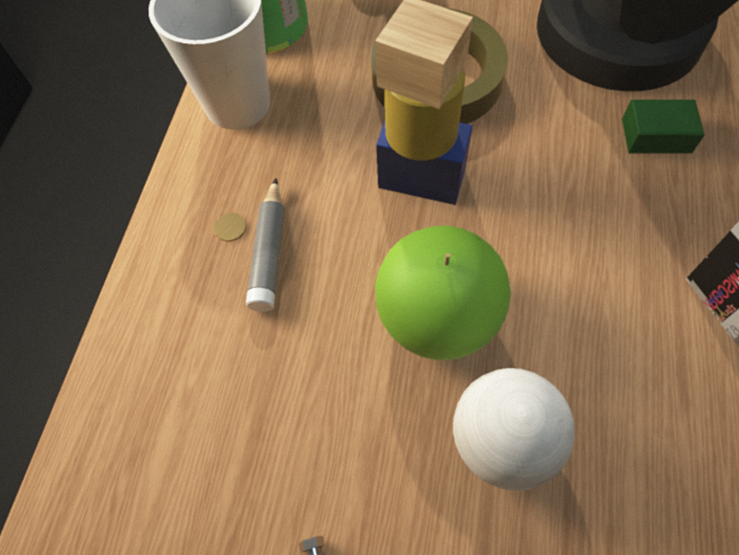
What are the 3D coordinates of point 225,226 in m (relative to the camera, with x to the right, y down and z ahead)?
(-0.106, -0.037, 0.457)

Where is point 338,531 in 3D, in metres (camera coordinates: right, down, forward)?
(-0.018, 0.147, 0.363)

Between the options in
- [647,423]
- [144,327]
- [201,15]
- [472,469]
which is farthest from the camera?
[201,15]

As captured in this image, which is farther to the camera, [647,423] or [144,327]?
[144,327]

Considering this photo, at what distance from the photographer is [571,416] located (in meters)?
0.34

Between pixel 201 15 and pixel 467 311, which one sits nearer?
pixel 467 311

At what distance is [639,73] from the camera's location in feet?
1.57

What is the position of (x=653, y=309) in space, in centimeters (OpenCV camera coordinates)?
(19.0, 2.1, 41.7)

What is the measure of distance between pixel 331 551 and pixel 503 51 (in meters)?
0.39

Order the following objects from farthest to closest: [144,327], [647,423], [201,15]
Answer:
[201,15] > [144,327] > [647,423]

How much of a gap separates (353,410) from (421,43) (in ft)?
0.73

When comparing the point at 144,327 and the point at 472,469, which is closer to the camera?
the point at 472,469

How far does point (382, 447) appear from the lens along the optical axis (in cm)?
38.3

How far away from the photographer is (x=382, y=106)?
1.654 feet

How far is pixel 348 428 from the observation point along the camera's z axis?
389 millimetres

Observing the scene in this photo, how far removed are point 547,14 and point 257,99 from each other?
24.1 centimetres

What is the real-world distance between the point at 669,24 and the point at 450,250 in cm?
25.9

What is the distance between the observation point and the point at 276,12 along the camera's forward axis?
0.50 m

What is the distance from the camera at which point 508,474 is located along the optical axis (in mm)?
325

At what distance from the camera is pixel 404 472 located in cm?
37.6

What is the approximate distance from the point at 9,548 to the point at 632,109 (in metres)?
0.51

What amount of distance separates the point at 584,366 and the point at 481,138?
0.19 meters

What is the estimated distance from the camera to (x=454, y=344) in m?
0.36
